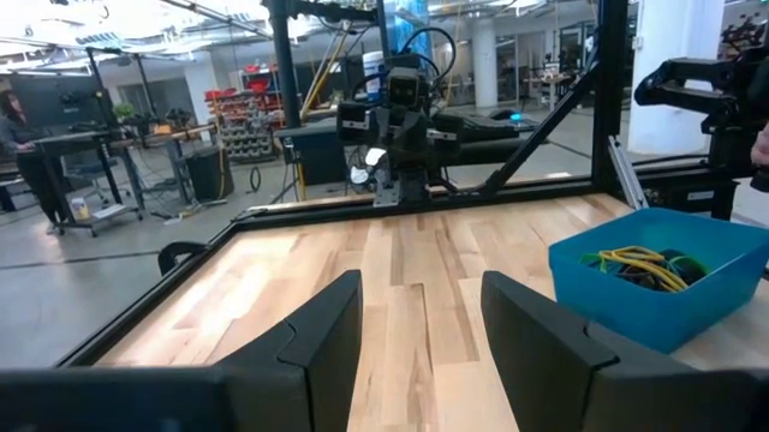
the blue bin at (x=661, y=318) relative to the jaws, all three axes please
A. 18.5 centimeters to the left, then 10.5 centimeters up, then 13.9 centimeters forward
B. 18.5 centimeters to the right, then 10.5 centimeters down, then 13.9 centimeters forward
C. 18.5 centimeters to the right, then 10.5 centimeters up, then 13.9 centimeters forward
D. 18.5 centimeters to the left, then 10.5 centimeters down, then 13.9 centimeters forward
Answer: B
